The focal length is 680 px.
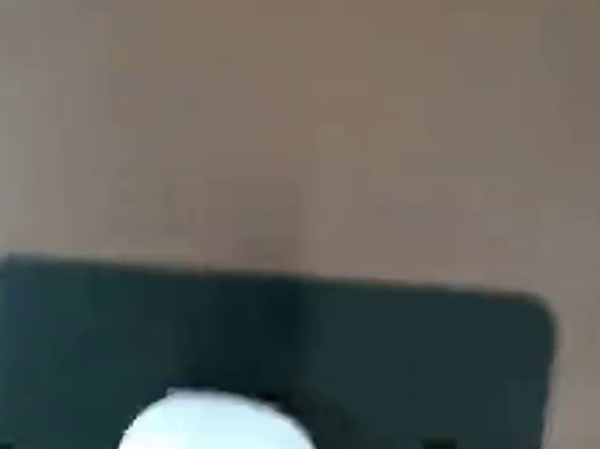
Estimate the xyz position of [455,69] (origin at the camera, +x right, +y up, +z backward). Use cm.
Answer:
(4.2, 4.3, -18.8)

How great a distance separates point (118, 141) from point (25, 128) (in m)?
0.026

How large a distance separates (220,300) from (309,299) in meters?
0.025

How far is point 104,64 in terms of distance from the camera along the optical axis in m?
0.182

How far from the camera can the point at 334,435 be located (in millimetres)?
198

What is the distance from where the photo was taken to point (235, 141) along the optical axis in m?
0.187

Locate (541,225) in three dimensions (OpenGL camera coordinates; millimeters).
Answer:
(68, 0, -195)

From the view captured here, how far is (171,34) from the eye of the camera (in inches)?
7.18

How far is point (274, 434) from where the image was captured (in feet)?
0.569

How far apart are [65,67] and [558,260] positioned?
0.485 ft

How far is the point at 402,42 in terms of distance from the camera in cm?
18.7

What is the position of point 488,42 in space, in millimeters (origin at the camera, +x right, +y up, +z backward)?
(51, 50, -188)

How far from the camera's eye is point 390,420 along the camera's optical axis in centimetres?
19.9

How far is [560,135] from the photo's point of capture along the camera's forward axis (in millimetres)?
192

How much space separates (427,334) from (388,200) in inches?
1.57

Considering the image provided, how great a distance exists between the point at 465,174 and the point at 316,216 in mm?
43

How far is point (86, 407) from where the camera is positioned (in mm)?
193

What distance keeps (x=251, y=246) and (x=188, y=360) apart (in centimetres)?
3.8
